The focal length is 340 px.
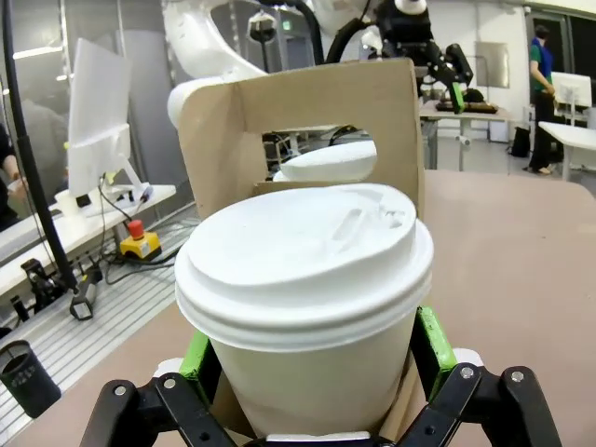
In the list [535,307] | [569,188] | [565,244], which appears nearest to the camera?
[535,307]

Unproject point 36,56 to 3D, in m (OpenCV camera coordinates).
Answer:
(-1.940, -1.295, 1.717)

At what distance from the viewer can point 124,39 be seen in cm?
252.3

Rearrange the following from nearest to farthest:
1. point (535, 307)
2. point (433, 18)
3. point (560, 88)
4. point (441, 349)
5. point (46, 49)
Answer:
point (441, 349)
point (535, 307)
point (46, 49)
point (560, 88)
point (433, 18)

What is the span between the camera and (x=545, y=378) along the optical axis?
0.204 metres

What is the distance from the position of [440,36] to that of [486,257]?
19.601ft

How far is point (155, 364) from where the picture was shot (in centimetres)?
28.7

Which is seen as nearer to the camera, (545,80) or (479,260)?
(479,260)

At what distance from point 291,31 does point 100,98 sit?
560.2cm

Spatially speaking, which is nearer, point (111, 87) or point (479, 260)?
point (479, 260)

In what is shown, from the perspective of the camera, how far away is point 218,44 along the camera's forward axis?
629 millimetres

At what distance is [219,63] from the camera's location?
636 mm

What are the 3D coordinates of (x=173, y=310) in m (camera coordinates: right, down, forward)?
(-0.145, 0.093, 0.370)

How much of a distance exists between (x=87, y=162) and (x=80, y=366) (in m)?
0.456

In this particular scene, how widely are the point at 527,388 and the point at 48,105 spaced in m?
2.884

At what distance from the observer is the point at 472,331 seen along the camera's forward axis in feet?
0.907

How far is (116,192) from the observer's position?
1.012 metres

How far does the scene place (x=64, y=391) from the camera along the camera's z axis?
0.419 m

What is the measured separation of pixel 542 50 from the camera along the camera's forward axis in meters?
2.721

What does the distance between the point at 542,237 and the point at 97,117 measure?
3.337 ft

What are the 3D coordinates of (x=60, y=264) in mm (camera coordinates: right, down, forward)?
(-411, 59, 485)

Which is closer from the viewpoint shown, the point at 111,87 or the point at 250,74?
the point at 250,74

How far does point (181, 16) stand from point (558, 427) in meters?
0.878
